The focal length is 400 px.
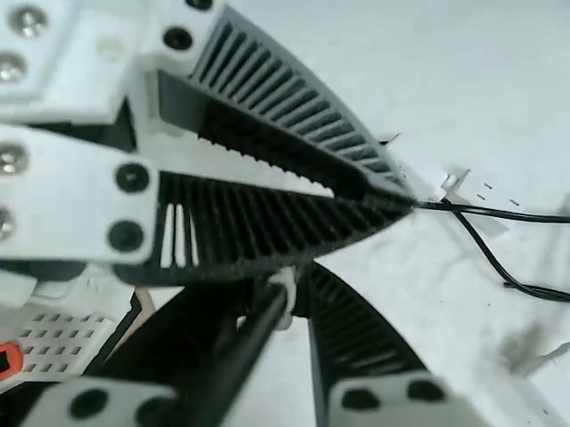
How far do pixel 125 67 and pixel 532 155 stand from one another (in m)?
0.353

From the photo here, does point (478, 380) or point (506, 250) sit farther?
point (506, 250)

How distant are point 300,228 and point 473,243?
243mm

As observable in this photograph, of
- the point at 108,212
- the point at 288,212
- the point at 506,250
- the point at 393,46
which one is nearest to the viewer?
the point at 108,212

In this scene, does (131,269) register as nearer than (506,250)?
Yes

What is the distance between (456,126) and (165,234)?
0.323 meters

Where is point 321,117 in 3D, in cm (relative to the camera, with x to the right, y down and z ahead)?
(1.1, -2.3, 10.4)

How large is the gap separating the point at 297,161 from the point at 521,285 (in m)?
0.246

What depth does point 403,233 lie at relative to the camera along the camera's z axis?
301 mm

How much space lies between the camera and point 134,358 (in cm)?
8.4

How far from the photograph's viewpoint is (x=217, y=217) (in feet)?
0.312

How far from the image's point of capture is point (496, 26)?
41.2 centimetres

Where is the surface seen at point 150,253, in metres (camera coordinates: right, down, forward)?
(-0.027, 0.009, 0.083)

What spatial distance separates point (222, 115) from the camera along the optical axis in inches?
3.97

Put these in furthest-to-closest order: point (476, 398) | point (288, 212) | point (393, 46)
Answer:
point (393, 46), point (476, 398), point (288, 212)

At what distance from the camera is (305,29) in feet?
1.302

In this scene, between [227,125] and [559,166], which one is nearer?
[227,125]

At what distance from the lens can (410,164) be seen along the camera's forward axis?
0.297m

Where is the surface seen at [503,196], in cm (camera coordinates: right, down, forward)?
(16.6, -0.9, 30.1)

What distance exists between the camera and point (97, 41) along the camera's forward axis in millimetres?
81

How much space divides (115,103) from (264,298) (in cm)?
6.4

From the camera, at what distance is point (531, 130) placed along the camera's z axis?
35.2 cm

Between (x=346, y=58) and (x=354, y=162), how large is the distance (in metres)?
0.307
